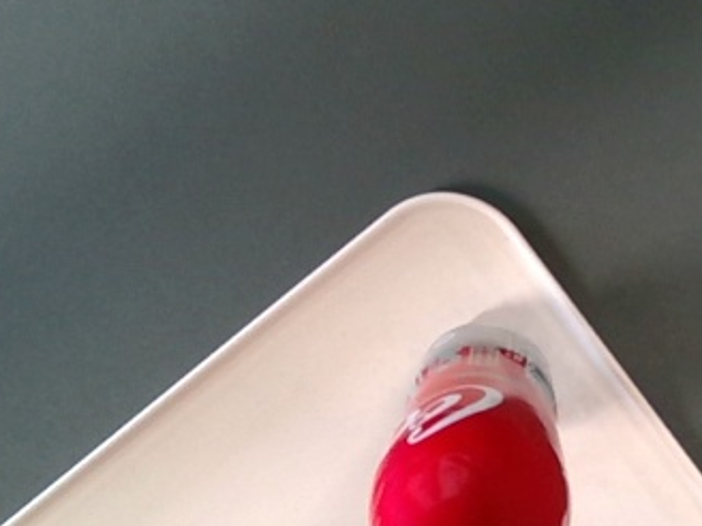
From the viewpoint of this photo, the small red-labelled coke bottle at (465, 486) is 6.7 in away.
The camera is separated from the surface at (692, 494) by 11.5 in.
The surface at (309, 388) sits 12.9 in from the camera.
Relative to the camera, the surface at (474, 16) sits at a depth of 11.8 in.
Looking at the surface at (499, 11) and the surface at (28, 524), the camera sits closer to the surface at (499, 11).
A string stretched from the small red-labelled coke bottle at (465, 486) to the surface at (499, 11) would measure 7.4 in.
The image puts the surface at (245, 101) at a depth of 12.8 in.
